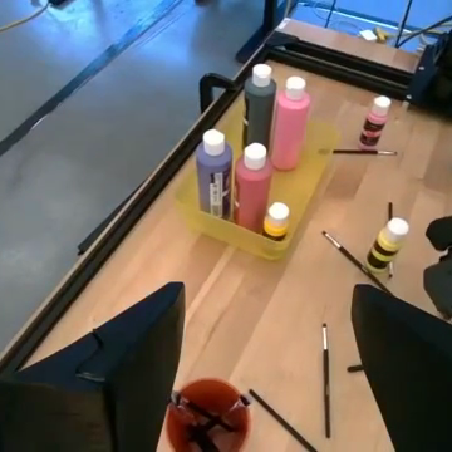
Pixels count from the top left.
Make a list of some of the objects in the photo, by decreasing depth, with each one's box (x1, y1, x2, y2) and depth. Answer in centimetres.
1. pink paint bottle: [359, 97, 392, 149]; 71.4 cm
2. yellow plastic tray: [176, 109, 339, 260]; 68.6 cm
3. dark gray paint bottle: [244, 64, 276, 149]; 61.0 cm
4. pink paint bottle: [271, 77, 310, 171]; 59.6 cm
5. yellow paint bottle: [365, 217, 409, 272]; 53.4 cm
6. yellow paint bottle: [264, 202, 290, 241]; 53.4 cm
7. purple paint bottle: [196, 129, 232, 220]; 53.1 cm
8. pink paint bottle: [235, 143, 272, 234]; 51.8 cm
9. orange cup: [166, 379, 250, 452]; 41.5 cm

